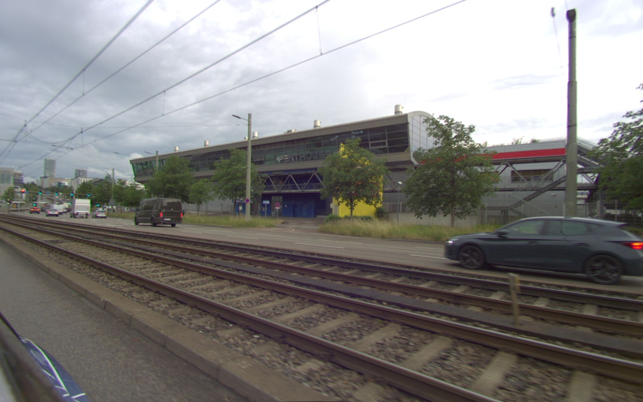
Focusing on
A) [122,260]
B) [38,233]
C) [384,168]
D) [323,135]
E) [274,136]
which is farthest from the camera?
[274,136]

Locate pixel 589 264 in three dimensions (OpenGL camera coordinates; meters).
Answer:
(5.91, -1.37, -7.22)

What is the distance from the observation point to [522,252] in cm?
806

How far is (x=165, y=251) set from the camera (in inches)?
426

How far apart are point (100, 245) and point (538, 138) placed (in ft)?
162

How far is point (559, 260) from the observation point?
24.8 ft

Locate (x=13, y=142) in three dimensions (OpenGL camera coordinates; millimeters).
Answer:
(-19916, 3681, -21945)

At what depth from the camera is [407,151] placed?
159ft

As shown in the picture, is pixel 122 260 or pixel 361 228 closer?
pixel 122 260

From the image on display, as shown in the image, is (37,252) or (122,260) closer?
(122,260)

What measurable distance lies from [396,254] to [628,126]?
14959mm

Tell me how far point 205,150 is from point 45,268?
73.5 m

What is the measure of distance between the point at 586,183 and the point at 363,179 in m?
25.2

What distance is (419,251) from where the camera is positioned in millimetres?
13038

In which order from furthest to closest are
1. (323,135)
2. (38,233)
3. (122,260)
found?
(323,135)
(38,233)
(122,260)

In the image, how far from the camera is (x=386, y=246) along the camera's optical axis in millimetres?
15680

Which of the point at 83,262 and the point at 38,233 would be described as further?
the point at 38,233

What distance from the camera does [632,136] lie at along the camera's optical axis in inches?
609

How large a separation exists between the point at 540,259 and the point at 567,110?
13.2m

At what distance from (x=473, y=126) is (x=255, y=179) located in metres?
25.3

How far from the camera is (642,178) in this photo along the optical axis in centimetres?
1440

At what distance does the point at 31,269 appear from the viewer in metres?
8.04

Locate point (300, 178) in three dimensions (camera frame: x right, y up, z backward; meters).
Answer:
(-2.97, 3.95, -61.83)
